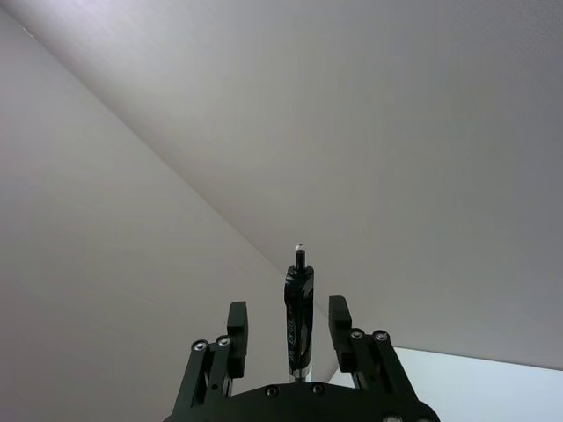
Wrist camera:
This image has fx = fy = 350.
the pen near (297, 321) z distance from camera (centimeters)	15.9
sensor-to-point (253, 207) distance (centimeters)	67.2
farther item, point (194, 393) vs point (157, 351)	point (157, 351)
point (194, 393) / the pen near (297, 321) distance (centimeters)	5.7
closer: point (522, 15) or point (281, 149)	point (522, 15)
